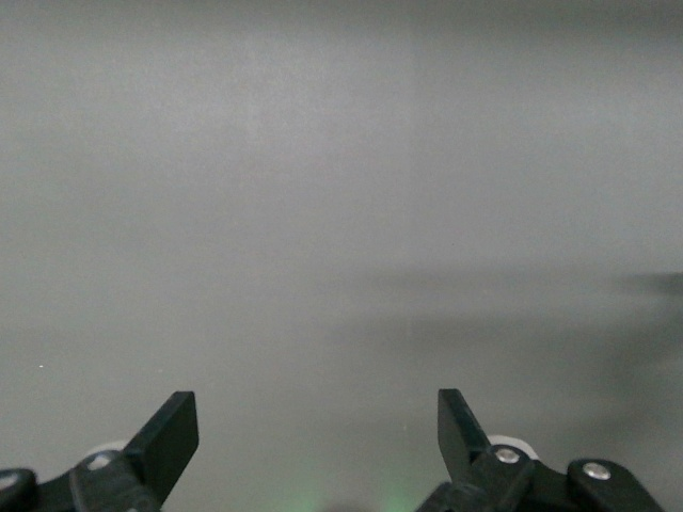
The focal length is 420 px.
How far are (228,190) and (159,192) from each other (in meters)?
0.10

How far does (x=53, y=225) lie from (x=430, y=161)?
53.8 cm

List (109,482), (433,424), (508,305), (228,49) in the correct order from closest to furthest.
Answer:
(109,482)
(228,49)
(508,305)
(433,424)

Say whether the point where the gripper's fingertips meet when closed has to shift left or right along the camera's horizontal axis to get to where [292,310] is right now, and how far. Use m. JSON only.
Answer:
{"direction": "left", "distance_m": 0.066}

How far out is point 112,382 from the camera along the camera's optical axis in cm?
64.0

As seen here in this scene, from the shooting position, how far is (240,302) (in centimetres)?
60.6

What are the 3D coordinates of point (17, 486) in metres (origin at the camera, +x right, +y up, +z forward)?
(-0.076, -0.053, 0.096)

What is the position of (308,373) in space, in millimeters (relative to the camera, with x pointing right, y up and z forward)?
(-55, -172, 629)

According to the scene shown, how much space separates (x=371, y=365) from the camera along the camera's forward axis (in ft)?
2.05

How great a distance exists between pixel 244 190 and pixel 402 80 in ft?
0.84

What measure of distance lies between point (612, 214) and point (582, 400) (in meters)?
0.28

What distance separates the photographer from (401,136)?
549mm

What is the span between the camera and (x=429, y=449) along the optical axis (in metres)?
0.65

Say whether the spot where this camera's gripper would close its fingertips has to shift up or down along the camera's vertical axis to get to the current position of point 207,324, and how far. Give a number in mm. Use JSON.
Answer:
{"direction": "down", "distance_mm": 33}

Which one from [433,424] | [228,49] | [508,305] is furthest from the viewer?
[433,424]

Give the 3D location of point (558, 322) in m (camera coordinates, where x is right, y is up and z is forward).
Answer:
(0.313, -0.091, 0.603)

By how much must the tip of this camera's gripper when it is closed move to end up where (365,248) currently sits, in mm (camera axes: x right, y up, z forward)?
(39, 80, 420)

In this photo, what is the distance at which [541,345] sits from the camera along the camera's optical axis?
24.05 inches

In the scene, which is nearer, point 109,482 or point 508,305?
point 109,482

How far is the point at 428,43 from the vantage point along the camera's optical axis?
523mm

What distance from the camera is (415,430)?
2.121ft

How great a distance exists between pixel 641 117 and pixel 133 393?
0.83 metres

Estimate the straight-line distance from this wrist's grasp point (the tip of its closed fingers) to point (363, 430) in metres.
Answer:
0.53

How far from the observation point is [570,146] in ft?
1.80

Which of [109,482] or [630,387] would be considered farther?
[630,387]

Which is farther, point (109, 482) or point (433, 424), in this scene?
point (433, 424)

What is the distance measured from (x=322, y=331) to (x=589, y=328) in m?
0.39
